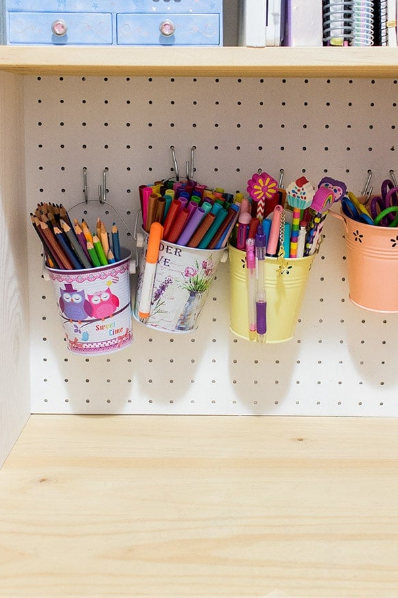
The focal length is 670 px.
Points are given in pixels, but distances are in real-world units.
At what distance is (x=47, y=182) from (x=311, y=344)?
0.48 metres

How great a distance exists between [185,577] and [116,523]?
0.13 m

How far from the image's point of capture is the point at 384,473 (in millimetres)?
910

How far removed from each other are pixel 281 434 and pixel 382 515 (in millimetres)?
240

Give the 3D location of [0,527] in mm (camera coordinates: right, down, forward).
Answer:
(-230, 263, 785)

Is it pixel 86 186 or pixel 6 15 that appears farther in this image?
pixel 86 186

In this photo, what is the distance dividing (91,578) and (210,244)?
0.44 meters

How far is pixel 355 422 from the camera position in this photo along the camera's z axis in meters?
1.07

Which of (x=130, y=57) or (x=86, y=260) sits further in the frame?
(x=86, y=260)

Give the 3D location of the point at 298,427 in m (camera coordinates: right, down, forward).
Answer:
(0.15, 0.20, 1.05)

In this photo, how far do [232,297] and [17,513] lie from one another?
407 mm

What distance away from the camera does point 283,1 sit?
30.5 inches

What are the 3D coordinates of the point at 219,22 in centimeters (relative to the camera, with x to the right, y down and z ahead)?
(2, -32, 77)

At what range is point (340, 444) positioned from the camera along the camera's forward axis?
3.26ft

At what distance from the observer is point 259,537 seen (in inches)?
30.1

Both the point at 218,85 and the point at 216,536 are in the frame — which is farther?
the point at 218,85

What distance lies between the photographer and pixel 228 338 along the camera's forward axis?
3.48 ft

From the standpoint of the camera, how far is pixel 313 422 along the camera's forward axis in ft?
3.50

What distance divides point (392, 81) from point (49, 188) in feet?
1.75

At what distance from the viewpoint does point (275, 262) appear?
36.2 inches

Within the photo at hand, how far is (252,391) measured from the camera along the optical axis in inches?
42.4
